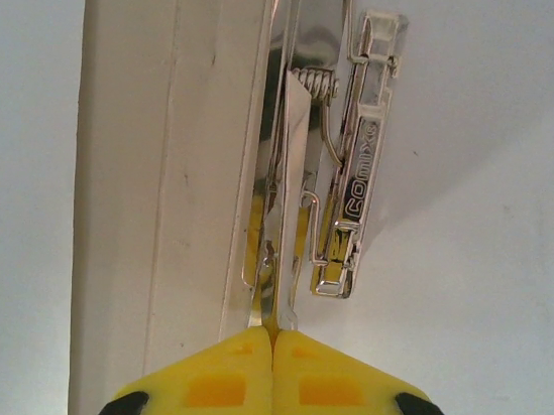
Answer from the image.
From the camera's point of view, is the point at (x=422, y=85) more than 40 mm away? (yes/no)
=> yes
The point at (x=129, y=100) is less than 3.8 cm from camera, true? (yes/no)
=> no
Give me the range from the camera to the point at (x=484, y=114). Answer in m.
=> 0.093 m
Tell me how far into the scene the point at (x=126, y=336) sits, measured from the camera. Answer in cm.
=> 10.8 cm
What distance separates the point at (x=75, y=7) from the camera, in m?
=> 0.089 m
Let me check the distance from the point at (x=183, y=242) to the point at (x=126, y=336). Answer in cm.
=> 3.2 cm
